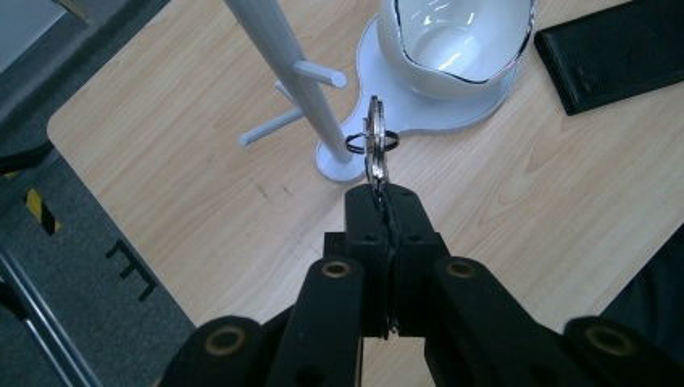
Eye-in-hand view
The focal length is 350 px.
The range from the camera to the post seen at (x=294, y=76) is 7.7 inches.
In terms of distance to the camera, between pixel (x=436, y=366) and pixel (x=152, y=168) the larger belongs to pixel (x=152, y=168).
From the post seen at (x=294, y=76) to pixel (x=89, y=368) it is 48.7 inches.
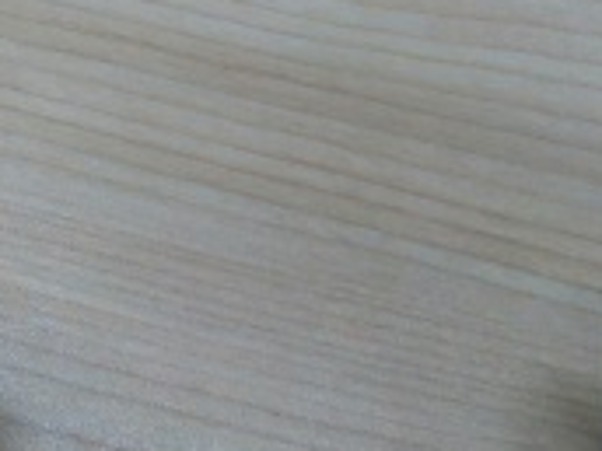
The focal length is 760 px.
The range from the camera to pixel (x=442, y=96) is 5.2 inches.
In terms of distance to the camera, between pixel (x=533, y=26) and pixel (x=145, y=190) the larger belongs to pixel (x=533, y=26).
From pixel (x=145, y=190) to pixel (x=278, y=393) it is 1.5 inches.
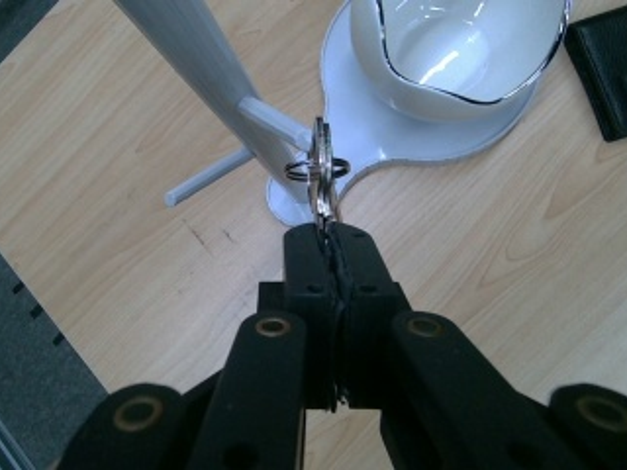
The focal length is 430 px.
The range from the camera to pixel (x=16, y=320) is 40.3 inches.
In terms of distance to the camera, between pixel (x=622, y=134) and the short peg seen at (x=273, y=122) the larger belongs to pixel (x=622, y=134).
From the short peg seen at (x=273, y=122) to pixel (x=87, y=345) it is 12.7 inches.
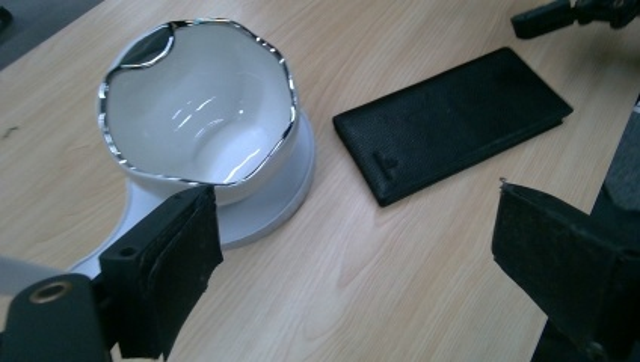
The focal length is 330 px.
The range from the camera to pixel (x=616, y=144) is 10.9 inches.
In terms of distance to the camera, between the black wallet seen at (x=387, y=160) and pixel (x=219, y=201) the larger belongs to the black wallet seen at (x=387, y=160).
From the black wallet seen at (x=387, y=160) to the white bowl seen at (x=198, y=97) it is 6.5 inches.
